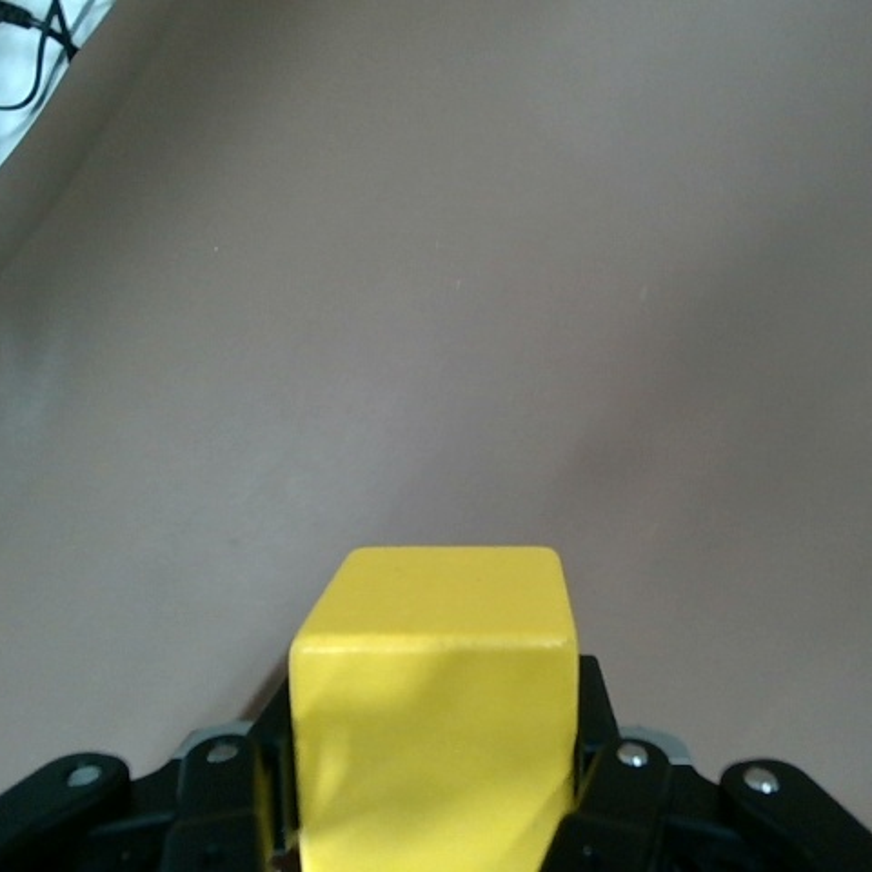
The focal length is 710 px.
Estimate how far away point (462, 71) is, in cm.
53.5
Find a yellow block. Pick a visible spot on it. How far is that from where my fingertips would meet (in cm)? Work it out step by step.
Where the fingertips would meet: pixel (452, 694), depth: about 16.4 cm
Yellow block: pixel (435, 654), depth: about 13.0 cm
Ahead = object depth - fingertip depth = 13.0 - 16.4 = -3.4 cm
Right of the fingertips: about -0.1 cm
Down from the fingertips: about -2.0 cm
Distance = sqrt(ahead^2 + right^2 + down^2) = sqrt((-3.4)^2 + (-0.1)^2 + (-2.0)^2) = 3.9 cm
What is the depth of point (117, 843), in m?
0.10
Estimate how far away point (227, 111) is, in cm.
53.4
